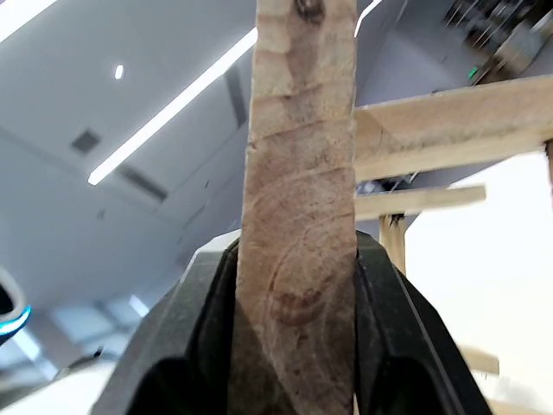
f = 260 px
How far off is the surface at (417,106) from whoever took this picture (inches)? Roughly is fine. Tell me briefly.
Its depth is about 5 inches.
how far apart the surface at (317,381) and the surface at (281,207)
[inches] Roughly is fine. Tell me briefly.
Around 2 inches.
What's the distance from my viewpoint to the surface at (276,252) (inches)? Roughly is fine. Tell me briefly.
Estimated at 3 inches.
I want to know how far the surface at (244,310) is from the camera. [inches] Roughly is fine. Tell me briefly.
About 3 inches.
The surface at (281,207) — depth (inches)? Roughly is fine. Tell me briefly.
It's 3 inches away.
